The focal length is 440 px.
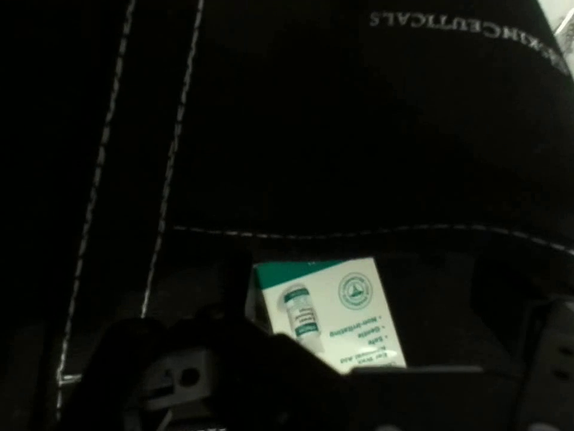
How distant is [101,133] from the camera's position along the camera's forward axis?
0.143 m

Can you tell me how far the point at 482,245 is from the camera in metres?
0.141

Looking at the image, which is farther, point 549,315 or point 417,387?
point 549,315

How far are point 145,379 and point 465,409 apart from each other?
0.066m

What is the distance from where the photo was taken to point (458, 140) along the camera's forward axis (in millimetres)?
148

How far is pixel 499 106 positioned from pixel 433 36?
34 millimetres

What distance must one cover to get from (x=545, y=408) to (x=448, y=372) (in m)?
0.024

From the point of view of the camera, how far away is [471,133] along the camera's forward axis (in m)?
0.149

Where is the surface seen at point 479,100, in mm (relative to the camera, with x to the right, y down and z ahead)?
(66, -39, 152)

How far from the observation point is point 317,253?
0.149m

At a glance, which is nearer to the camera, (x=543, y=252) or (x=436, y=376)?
(x=436, y=376)

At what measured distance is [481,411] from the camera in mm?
85

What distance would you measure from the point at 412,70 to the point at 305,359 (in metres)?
0.110

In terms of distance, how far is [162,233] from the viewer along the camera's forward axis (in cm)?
14.6

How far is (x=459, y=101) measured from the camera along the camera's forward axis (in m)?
0.151

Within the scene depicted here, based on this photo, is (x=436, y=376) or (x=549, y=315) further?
(x=549, y=315)

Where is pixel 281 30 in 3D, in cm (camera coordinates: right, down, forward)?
(-0.2, -6.8, 16.2)

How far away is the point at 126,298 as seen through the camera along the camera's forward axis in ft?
0.468

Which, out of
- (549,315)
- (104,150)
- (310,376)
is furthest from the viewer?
(104,150)

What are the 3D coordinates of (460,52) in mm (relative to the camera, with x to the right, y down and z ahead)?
(61, -58, 156)

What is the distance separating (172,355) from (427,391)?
61mm

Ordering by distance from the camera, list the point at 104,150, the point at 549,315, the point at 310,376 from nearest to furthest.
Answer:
1. the point at 310,376
2. the point at 549,315
3. the point at 104,150

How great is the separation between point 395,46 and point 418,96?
21 millimetres
